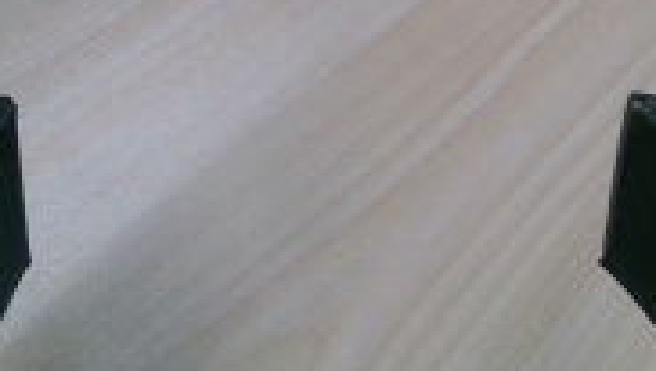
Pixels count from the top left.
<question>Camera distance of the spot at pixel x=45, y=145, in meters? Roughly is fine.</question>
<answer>0.15 meters</answer>
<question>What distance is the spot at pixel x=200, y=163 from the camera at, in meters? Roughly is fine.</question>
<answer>0.15 meters</answer>
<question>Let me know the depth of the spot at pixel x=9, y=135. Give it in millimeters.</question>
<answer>89 millimeters</answer>
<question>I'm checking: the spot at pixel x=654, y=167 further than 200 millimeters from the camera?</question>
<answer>No</answer>
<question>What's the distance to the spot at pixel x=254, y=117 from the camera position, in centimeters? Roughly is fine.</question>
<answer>16 centimeters</answer>
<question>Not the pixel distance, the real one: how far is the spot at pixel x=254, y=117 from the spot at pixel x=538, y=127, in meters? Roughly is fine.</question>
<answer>0.07 meters</answer>
